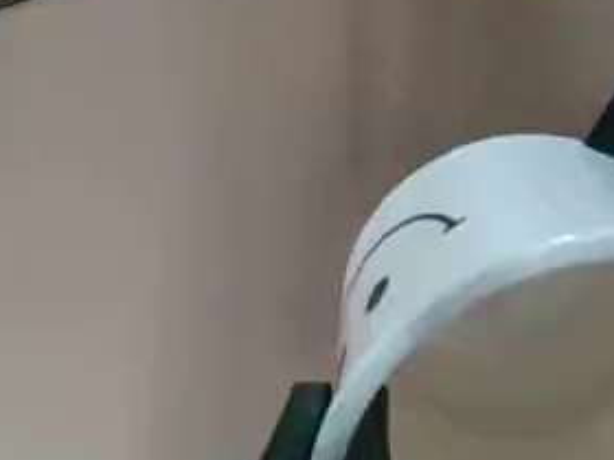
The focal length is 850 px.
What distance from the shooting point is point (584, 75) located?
42.4 centimetres

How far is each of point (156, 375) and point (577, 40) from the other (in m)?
0.265

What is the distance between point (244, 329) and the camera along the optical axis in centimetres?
39.2

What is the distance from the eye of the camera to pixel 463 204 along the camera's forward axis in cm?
14.9

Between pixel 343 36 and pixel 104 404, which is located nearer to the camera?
pixel 104 404

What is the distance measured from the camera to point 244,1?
417mm

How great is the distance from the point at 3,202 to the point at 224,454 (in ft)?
0.488

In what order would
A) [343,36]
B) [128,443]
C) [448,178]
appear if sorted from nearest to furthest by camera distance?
[448,178] → [128,443] → [343,36]

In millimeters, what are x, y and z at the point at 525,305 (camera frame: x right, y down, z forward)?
(51, 18, 198)

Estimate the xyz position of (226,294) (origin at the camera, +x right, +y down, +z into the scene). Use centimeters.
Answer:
(-3.5, 2.9, 39.4)

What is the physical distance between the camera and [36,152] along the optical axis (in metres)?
0.398

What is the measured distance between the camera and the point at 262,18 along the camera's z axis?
0.416 metres

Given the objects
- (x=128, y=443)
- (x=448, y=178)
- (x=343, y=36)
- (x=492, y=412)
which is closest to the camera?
(x=448, y=178)

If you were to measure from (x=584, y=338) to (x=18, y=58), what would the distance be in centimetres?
30.5

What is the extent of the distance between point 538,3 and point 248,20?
0.151 m

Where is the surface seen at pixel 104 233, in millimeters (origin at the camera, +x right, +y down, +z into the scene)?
(-90, 1, 394)

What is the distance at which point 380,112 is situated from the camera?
413 millimetres

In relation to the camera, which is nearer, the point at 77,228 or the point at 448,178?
the point at 448,178

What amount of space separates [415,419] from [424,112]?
0.242 m

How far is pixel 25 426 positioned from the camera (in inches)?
14.94

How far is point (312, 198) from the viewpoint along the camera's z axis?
1.323 feet

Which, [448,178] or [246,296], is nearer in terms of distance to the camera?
[448,178]

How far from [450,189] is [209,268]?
24.8 centimetres
